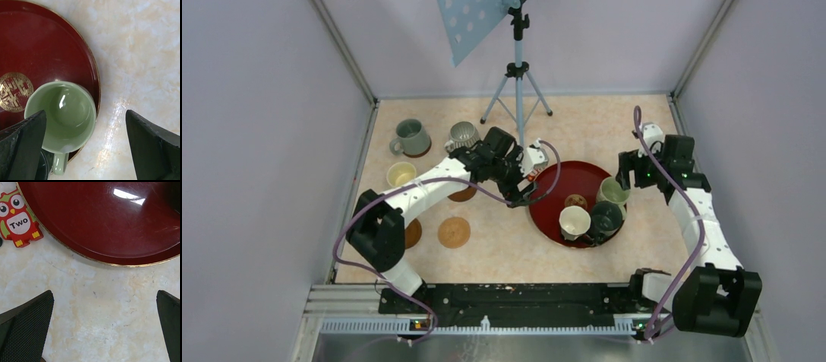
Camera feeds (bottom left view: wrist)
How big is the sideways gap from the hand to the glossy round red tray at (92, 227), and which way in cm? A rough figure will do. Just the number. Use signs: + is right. -2
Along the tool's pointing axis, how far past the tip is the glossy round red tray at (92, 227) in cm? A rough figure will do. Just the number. 13
